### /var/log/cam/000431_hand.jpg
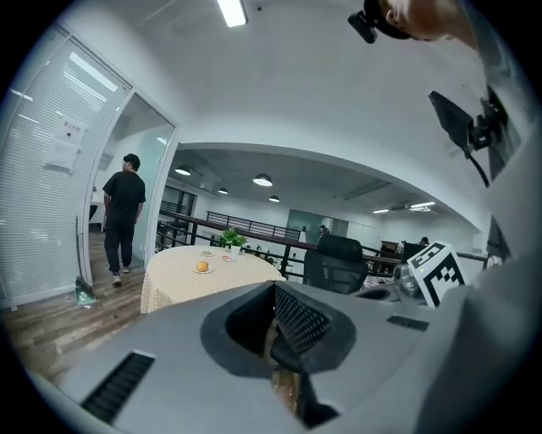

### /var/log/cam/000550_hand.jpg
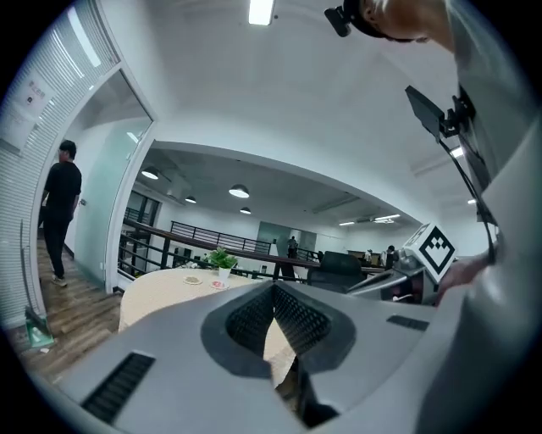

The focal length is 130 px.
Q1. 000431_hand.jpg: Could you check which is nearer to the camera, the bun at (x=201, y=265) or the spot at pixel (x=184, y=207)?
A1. The bun at (x=201, y=265)

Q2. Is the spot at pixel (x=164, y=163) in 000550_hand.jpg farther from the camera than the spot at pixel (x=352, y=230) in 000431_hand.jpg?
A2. No

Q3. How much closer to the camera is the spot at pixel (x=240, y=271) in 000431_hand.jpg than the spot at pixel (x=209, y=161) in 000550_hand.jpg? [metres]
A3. 3.08 m

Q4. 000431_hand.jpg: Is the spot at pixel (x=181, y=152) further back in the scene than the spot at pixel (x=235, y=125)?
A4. Yes

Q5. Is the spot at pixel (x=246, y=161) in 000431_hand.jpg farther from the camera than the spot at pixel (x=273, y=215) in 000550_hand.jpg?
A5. No

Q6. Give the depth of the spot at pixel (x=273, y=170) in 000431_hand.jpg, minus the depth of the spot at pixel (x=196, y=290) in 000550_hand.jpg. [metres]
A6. 4.68 m

